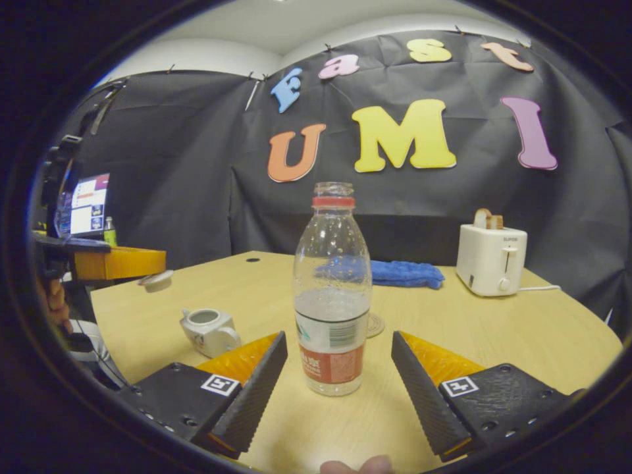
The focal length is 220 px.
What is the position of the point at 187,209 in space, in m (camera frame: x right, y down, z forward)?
(-0.761, -0.182, 1.062)

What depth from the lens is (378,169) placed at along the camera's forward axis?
0.69m

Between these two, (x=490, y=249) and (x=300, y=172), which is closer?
(x=490, y=249)

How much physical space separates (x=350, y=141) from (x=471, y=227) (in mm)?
585

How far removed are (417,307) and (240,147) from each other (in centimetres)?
140.5

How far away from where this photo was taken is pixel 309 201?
0.89 meters

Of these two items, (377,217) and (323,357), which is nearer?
(323,357)

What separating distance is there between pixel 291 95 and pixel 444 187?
1.07 metres

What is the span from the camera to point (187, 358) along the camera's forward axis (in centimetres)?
19.8

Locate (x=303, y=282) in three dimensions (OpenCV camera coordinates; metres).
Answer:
(-0.009, 0.036, 0.144)

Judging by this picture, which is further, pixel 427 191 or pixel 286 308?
pixel 427 191

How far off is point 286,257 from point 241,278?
315mm

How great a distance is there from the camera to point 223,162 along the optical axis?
3.905ft

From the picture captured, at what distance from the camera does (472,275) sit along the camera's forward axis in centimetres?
38.1

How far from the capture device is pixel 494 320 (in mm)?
241

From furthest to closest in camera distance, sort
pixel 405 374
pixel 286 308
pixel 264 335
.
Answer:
pixel 286 308, pixel 264 335, pixel 405 374

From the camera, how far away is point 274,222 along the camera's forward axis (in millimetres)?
1029

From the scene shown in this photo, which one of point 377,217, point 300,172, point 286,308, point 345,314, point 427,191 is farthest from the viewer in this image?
point 300,172

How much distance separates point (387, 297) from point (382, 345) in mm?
194

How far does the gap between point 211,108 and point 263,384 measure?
1.67m

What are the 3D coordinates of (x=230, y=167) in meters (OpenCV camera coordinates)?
(-0.569, -0.510, 1.236)

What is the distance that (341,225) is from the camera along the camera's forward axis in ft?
0.48

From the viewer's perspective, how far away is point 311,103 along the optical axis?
2.950 ft
